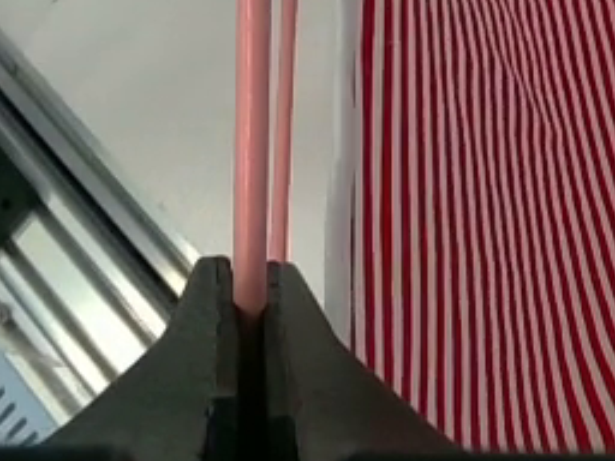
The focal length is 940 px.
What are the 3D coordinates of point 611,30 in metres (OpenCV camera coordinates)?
(0.133, -0.088, 0.413)

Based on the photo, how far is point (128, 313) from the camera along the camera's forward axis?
51.9 centimetres

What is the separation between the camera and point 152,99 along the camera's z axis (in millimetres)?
515

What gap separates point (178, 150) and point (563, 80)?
208mm

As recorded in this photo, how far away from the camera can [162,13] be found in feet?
1.688

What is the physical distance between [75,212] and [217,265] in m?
0.410

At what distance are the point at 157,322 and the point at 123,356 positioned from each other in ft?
0.090

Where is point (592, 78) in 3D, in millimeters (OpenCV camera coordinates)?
(124, -67, 411)

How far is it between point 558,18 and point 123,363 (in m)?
0.289

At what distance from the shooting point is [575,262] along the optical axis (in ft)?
1.295

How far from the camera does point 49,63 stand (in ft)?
1.758

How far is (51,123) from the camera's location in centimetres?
53.9

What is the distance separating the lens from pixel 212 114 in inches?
19.85

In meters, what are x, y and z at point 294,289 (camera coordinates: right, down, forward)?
(-0.002, 0.008, 0.126)

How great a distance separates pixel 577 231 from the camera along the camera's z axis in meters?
0.398

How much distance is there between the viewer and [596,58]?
41.2 centimetres
